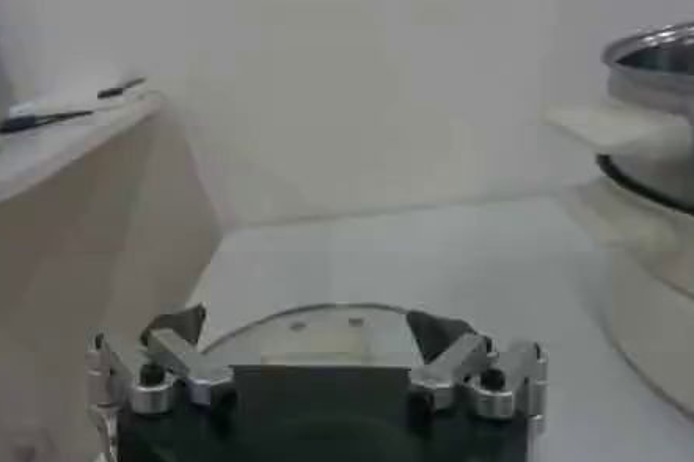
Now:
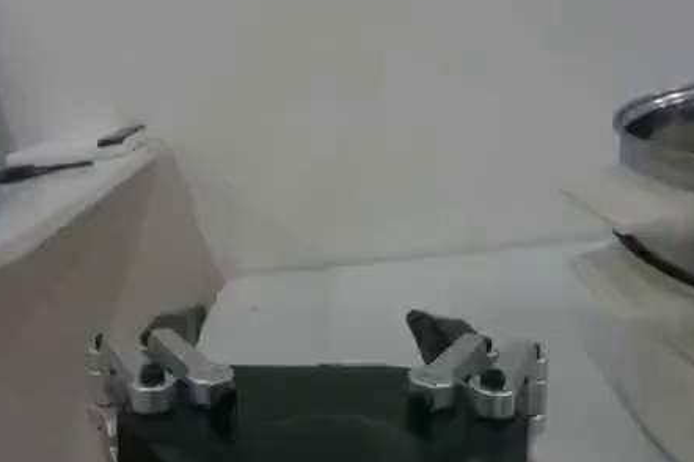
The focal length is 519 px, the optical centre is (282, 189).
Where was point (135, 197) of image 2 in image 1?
[136, 151]
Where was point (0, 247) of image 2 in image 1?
[3, 182]
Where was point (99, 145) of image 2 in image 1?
[100, 96]
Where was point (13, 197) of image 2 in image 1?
[15, 143]
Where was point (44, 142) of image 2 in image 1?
[46, 96]
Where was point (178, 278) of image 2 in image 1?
[179, 232]
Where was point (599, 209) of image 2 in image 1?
[580, 133]
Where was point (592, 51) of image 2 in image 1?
[591, 0]
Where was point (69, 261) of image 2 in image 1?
[73, 215]
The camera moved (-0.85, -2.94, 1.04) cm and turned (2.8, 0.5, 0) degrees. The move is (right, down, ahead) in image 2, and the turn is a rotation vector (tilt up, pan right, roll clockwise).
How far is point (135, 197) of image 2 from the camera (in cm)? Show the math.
Match in image 1: (136, 151)
Lens distortion: small
Corrected for the turn = (136, 151) rotated by (-2.8, -0.5, 0) degrees = (131, 176)
Shift in y = 176 − 197 = -21 px
Pixels from centre = 176 − 189 = -13 px
Depth = (focal length × move down − pixels from centre × move ahead) ÷ shift = (519 × (-2.94) − (-13) × 1.04) ÷ (-21) = (-1525.86 − (-13.52)) ÷ (-21) = -1512.34 ÷ (-21) = 72.0 cm
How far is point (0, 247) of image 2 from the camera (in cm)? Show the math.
Match in image 1: (3, 182)
Lens distortion: small
Corrected for the turn = (3, 182) rotated by (-2.8, -0.5, 0) degrees = (-3, 207)
Shift in y = 207 − 247 = -40 px
Pixels from centre = 207 − 189 = 18 px
Depth = (focal length × move down − pixels from centre × move ahead) ÷ shift = (519 × (-2.94) − 18 × 1.04) ÷ (-40) = (-1525.86 − 18.72) ÷ (-40) = -1544.58 ÷ (-40) = 38.6 cm
